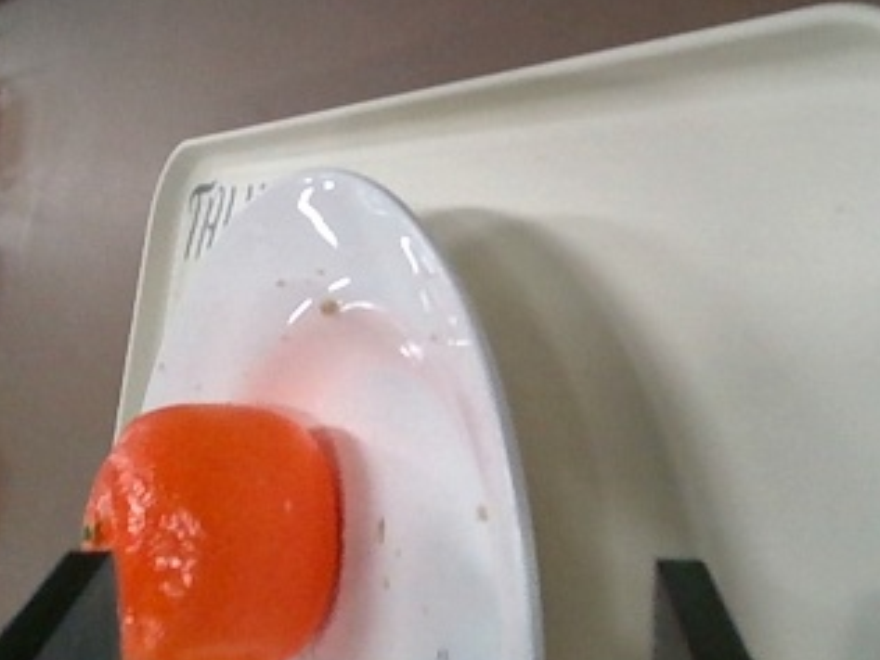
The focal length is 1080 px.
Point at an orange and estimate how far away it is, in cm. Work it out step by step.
Position in the image: (213, 505)
Opposite edges: (87, 545), (338, 545)
Apparent size = 338 − 87 = 251 px
Real size ≈ 6.4 cm
Distance = focal length × real size ÷ apparent size = 1080 × 6.4 ÷ 251 = 27.5 cm
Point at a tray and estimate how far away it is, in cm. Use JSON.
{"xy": [725, 243], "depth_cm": 19.9}
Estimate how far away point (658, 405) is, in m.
0.206
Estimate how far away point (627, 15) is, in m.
0.235
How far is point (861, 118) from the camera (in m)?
0.177
